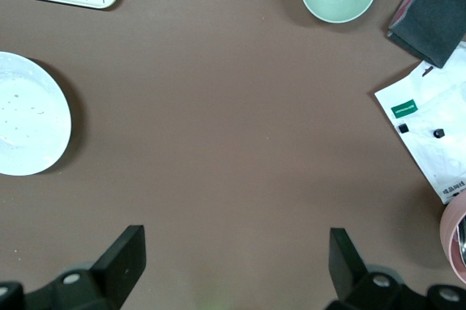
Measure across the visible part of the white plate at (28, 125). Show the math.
True size ≈ 20.5 cm
Edge pixels: (35, 63), (35, 173)
Size in pixels = 173 - 63 = 110 px
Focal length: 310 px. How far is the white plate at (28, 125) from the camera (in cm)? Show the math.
Depth = focal length × true size / size in pixels = 310 × 20.5 / 110 = 57.8 cm
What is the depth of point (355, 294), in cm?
10.0
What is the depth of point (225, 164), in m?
0.600
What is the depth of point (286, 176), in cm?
60.4
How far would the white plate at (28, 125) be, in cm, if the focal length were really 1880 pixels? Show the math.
Depth = focal length × true size / size in pixels = 1880 × 20.5 / 110 = 350.4 cm
